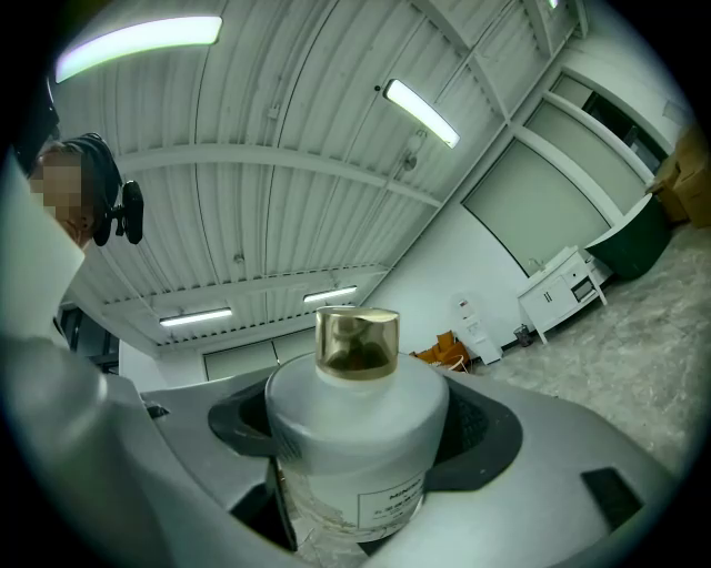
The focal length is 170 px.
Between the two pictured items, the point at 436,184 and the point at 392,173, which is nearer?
the point at 392,173

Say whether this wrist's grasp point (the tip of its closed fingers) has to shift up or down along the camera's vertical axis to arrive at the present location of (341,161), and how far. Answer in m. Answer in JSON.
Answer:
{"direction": "up", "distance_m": 1.414}

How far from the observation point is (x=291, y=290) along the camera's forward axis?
3296 millimetres

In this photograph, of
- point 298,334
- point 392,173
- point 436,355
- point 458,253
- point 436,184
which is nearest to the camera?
point 392,173

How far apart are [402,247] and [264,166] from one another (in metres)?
2.982

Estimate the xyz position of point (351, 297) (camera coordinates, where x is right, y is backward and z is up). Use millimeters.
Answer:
(-220, -5187, -380)

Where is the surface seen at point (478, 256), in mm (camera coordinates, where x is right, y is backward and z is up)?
(2079, -2540, 505)

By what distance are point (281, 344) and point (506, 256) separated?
17.045 feet

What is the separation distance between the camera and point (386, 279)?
14.532 ft

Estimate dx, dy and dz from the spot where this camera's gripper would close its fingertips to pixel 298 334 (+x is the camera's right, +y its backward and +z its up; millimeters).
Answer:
(-1670, -4306, -1305)

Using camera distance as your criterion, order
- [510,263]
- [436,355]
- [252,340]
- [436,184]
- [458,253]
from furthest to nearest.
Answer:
[252,340], [436,355], [458,253], [436,184], [510,263]

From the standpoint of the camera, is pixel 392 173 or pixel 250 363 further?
pixel 250 363

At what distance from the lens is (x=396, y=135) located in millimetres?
1529

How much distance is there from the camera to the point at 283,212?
5.944 feet

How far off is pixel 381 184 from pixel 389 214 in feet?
2.879

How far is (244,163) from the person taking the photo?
1.147m

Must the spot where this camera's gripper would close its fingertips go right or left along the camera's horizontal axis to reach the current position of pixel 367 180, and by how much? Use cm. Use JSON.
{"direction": "right", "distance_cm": 10.3}

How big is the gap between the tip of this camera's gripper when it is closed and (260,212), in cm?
209.2

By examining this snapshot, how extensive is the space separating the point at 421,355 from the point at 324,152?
410.8 cm

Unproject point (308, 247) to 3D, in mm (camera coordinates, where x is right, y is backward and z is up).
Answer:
(-779, -2498, 586)

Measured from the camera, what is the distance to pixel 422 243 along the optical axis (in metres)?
3.412

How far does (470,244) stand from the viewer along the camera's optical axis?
2621mm

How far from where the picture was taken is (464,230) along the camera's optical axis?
2.666 metres

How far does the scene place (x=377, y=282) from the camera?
450.3 cm

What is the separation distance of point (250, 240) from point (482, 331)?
3650mm

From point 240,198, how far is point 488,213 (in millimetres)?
3544
